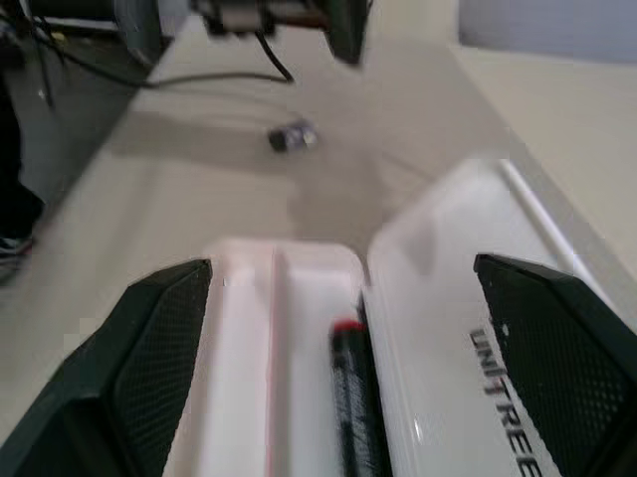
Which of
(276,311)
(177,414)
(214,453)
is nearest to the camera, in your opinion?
(177,414)

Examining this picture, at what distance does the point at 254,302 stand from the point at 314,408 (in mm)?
64

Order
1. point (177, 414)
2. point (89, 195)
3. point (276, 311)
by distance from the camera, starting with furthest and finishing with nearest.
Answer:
point (89, 195), point (276, 311), point (177, 414)

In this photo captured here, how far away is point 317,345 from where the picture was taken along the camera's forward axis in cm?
20.3

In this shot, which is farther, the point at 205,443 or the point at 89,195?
the point at 89,195

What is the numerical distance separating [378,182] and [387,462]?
21.3cm

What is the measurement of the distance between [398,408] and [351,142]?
246 mm

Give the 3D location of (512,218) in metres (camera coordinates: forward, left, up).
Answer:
(0.159, -0.081, 0.008)

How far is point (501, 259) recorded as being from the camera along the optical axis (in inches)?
3.70

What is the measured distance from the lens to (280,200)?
0.929ft

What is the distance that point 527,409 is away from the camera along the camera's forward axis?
79 mm

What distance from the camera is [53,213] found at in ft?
0.830

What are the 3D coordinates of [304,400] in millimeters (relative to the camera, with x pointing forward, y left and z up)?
(183, 5, -77)

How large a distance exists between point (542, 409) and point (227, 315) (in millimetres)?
159

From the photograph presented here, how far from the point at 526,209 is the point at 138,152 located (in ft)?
0.905

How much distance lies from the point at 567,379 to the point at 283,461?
5.19 inches

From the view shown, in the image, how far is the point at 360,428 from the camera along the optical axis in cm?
15.6

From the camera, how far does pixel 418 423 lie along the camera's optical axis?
15.7 centimetres

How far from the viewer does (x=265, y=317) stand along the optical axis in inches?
8.23

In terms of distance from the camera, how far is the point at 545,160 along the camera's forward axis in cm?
38.6

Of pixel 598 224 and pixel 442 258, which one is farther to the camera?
pixel 598 224

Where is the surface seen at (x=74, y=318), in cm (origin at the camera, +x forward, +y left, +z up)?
(19.8, 12.3, -4.1)

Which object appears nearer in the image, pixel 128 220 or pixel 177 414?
pixel 177 414
